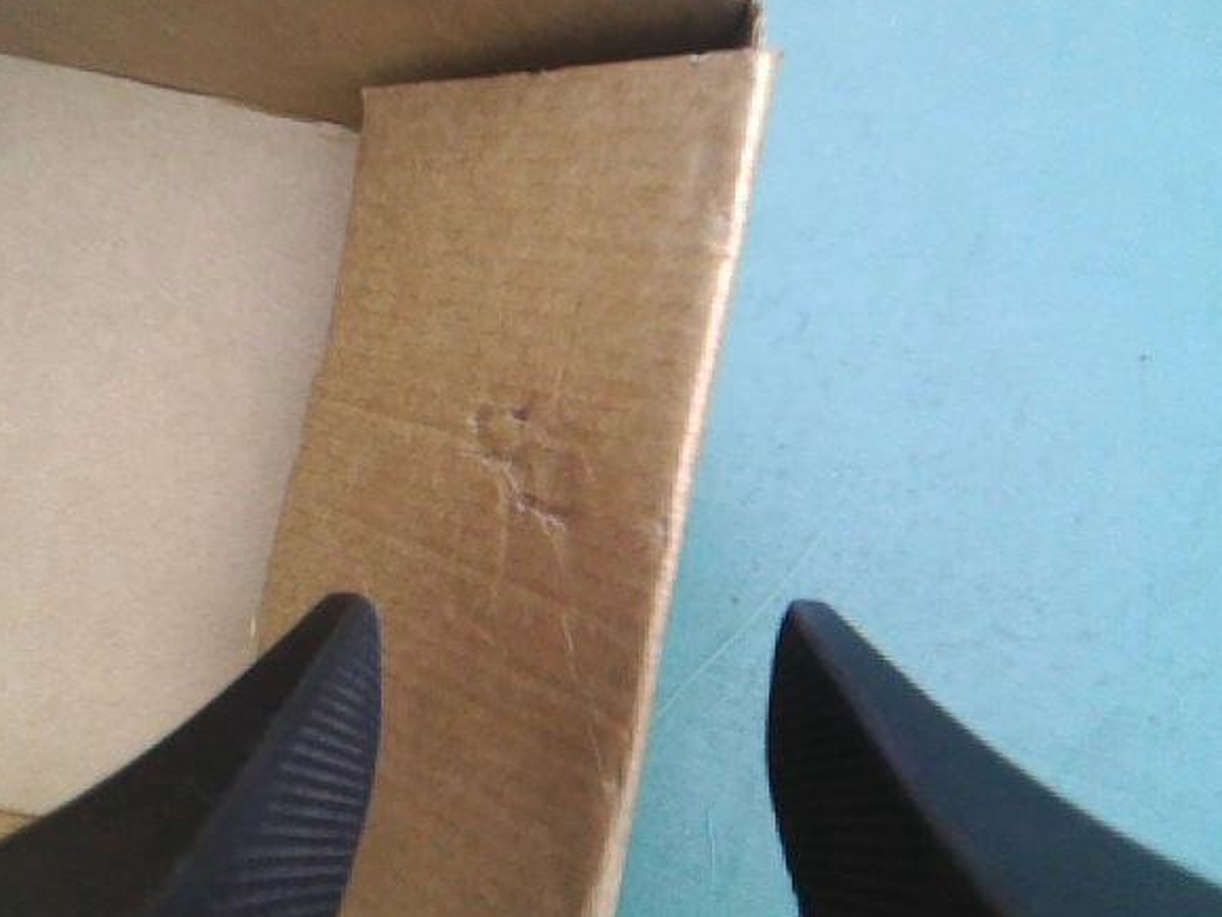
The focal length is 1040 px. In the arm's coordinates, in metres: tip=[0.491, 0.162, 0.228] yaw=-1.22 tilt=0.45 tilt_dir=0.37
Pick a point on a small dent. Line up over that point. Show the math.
Small dent: at (525, 460)
Going straight down, the gripper lands at: (571, 623)
Gap right in the picture ≈ -0.008 m
Gap up in the picture ≈ 0.027 m
Picture right, in the arm's axes = (cos(yaw), sin(yaw)) = (cos(-1.22), sin(-1.22)) = (0.344, -0.939)
Picture up, in the arm's axes = (-sin(yaw), cos(yaw)) = (0.939, 0.344)
Move = gap right × picture right + gap up × picture up = -0.008 × (0.344, -0.939) + 0.027 × (0.939, 0.344) = (0.023, 0.017) m
Target = tip + move = (0.491, 0.162) + (0.023, 0.017) = (0.514, 0.179) m
Distance to move = √(0.023² + 0.017²) = 0.029 m
Lined up before moving (within 0.02 m)? 0.029 ≥ 0.02, so no
